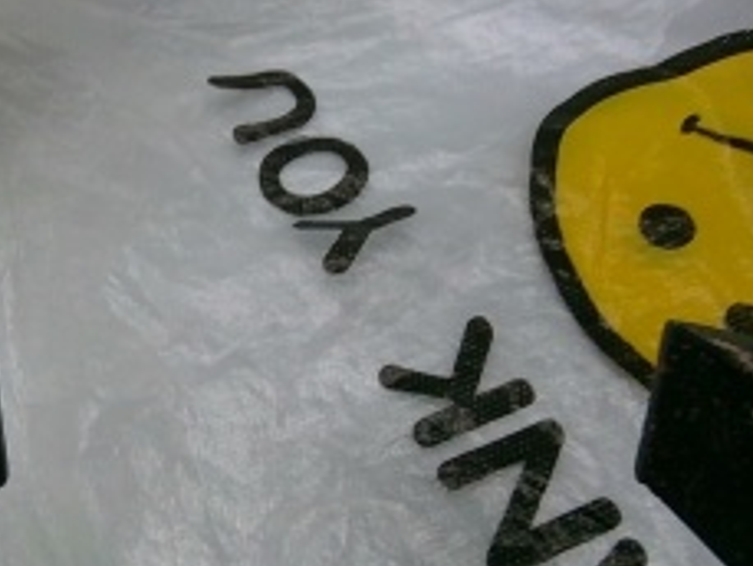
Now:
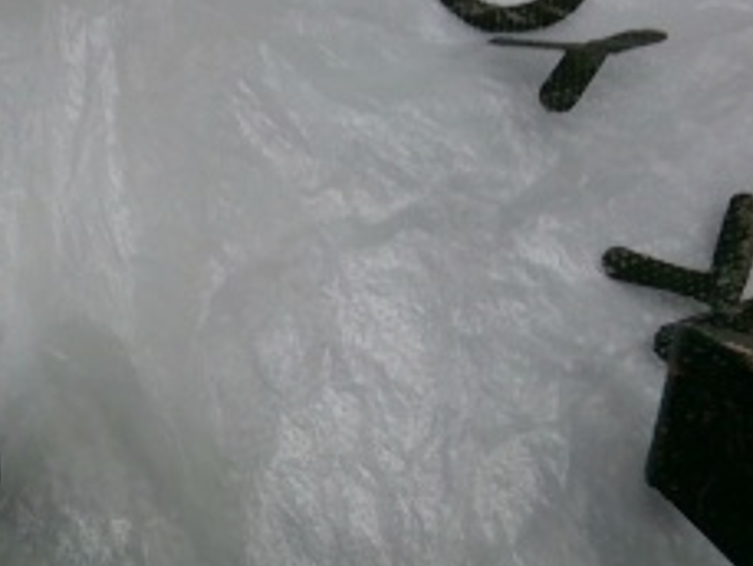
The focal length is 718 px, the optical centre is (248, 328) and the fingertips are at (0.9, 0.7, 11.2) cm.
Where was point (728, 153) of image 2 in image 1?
[466, 288]
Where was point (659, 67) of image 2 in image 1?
[412, 232]
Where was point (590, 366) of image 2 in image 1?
[368, 454]
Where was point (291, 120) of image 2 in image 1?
[146, 298]
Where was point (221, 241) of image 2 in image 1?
[95, 389]
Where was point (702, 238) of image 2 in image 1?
[448, 352]
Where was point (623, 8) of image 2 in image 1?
[392, 189]
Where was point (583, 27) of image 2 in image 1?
[364, 207]
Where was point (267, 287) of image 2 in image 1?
[133, 418]
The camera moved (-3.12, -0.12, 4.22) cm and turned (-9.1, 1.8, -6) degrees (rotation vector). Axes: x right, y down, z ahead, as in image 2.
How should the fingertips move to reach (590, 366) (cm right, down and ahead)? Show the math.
Match in image 1: (368, 454)
Lens distortion: small
With the camera's turn undone = (368, 454) rotated by (9.1, -1.8, 6) degrees = (336, 349)
Disparity in x = 336 - 590 = -254 px
Pixels from centre = 336 - 248 = 88 px
Depth = (focal length * move right - pixels from centre * move ahead) / disparity = (718 * (-3.12) - 88 * 4.22) / (-254) = (-2240.16 - 371.36) / (-254) = -2611.52 / (-254) = 10.3 cm
Right of the camera = (x - centre x) * depth / focal length = (590 - 248) * 10.3 / 718 = 4.9 cm
Down from the camera = (y - centre y) * depth / focal length = (366 - 328) * 10.3 / 718 = 0.5 cm
Offset = (right, down, depth) - fingertips = (4.9, 0.5, 10.3) - (0.9, 0.7, 11.2) = (4.0, -0.2, -0.9) cm
Is that point where the fingertips would close? maybe
